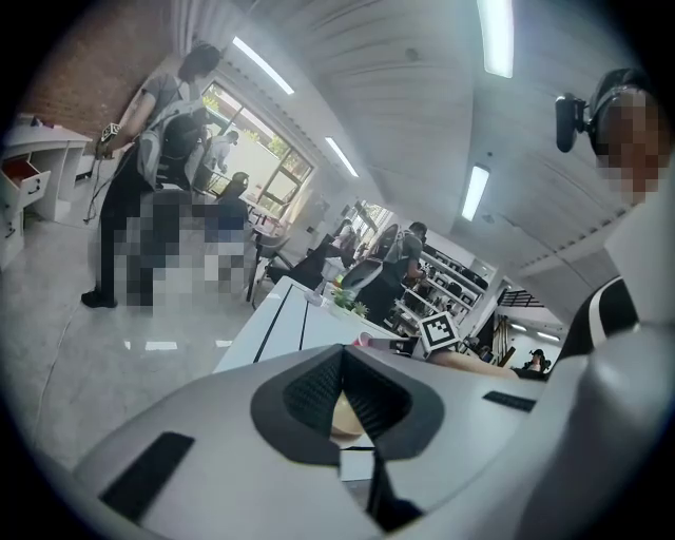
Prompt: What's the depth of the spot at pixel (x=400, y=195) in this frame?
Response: I'd say 3.571 meters.

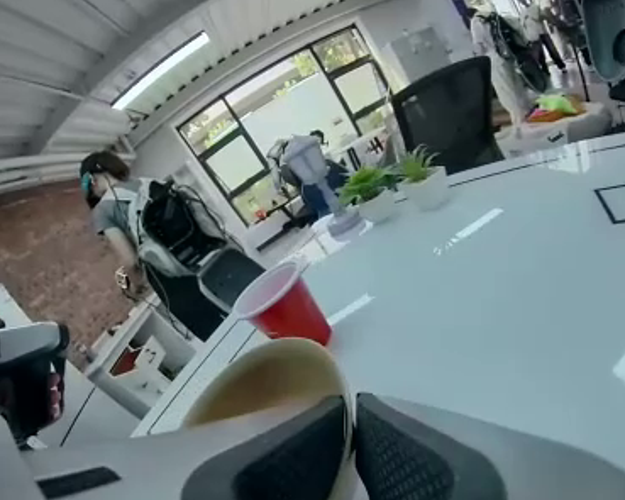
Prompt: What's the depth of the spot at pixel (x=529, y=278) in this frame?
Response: I'd say 0.157 meters.

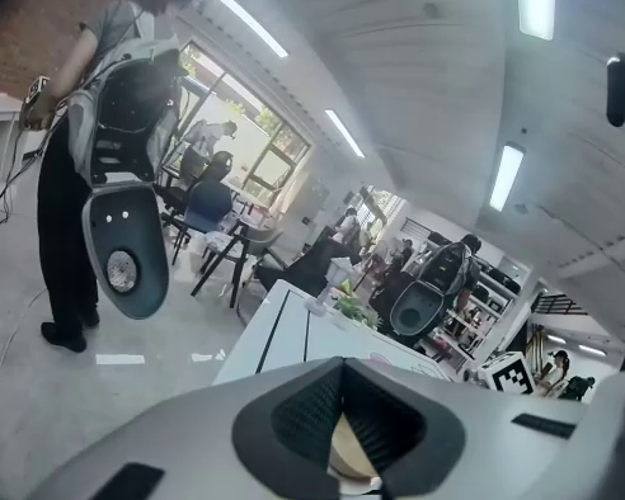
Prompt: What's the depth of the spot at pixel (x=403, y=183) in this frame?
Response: I'd say 3.917 meters.

